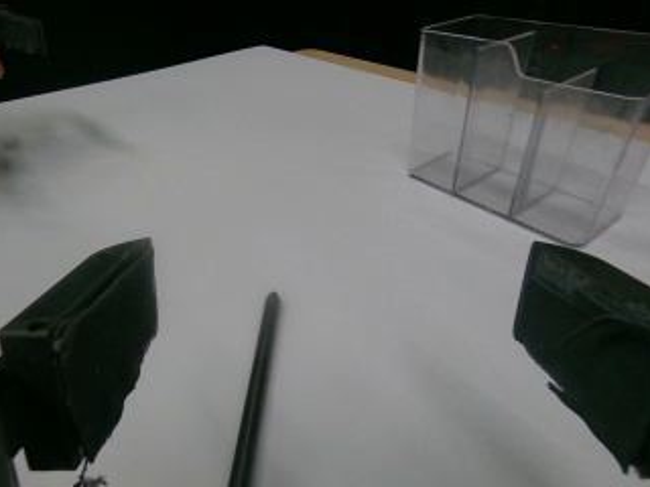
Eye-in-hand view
The estimated depth of the brush at pixel <256, 390> from the camera is 7.0 in.
From the viewpoint of this photo, the spot at pixel <70, 216> is 11.6 in away.
The depth of the spot at pixel <301, 337> is 8.1 in.
The segment joining the spot at pixel <196, 169> and the brush at pixel <256, 390> has a length of 8.8 in.
The spot at pixel <386, 108> has a depth from the camera of 18.0 in.
Between the spot at pixel <72, 207> and the spot at pixel <149, 396>, the one that lies farther from the camera is the spot at pixel <72, 207>.
Of the spot at pixel <269, 98> and the spot at pixel <196, 169>, the one sitting further away is the spot at pixel <269, 98>.
